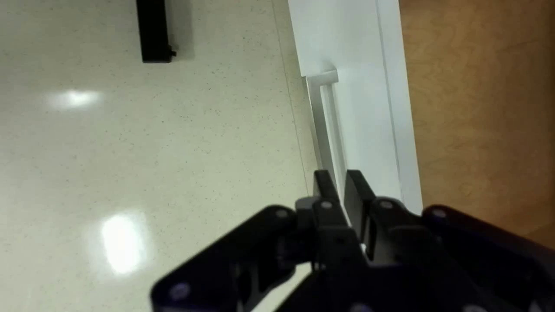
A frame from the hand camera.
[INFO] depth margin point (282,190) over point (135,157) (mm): 153
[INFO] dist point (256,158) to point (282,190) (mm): 151
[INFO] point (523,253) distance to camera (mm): 97
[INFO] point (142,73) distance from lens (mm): 942
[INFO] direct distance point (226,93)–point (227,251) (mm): 967
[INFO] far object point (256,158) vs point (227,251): point (256,158)
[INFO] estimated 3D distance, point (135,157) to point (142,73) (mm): 254
